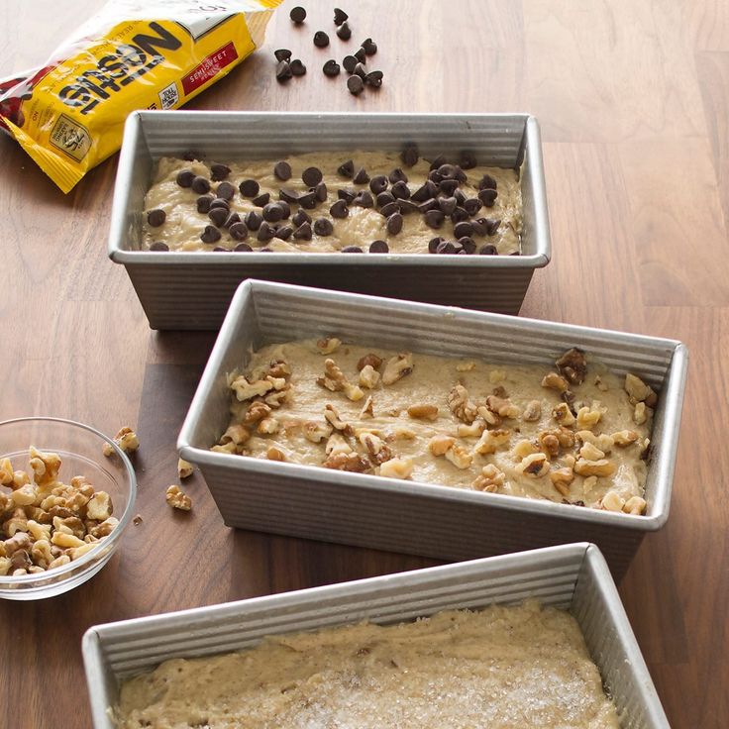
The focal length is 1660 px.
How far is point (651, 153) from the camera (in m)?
0.988
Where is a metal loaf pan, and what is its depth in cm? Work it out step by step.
Pixel: (384, 606)
Endpoints: (83, 638), (622, 610)
Span in the image = √((622 - 83)² + (638 - 610)²) = 540 px
Actual span ≈ 23.1 cm
Depth = focal length · actual span / span in the image = 1660 · 23.1 / 540 = 71.0 cm
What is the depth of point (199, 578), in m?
0.787
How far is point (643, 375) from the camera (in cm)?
80.2
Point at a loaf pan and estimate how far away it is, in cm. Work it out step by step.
Pixel: (311, 132)
Endpoints: (112, 215), (546, 206)
Span in the image = √((546 - 112)² + (215 - 206)²) = 434 px
Actual span ≈ 22.4 cm
Depth = focal length · actual span / span in the image = 1660 · 22.4 / 434 = 85.7 cm
